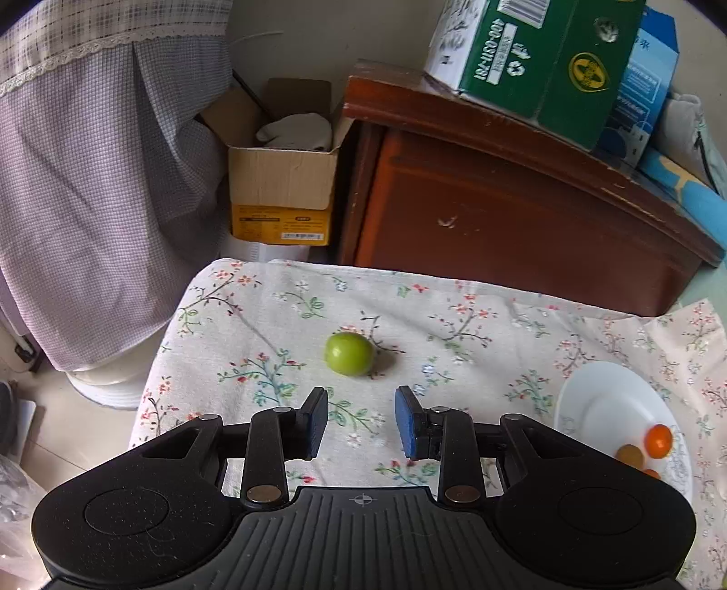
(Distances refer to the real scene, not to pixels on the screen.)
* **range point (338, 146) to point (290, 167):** 6.2cm
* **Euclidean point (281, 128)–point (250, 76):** 16.4cm
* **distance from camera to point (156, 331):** 40.5cm
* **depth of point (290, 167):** 34.5cm
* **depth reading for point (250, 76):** 48.5cm
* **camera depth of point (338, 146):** 35.7cm
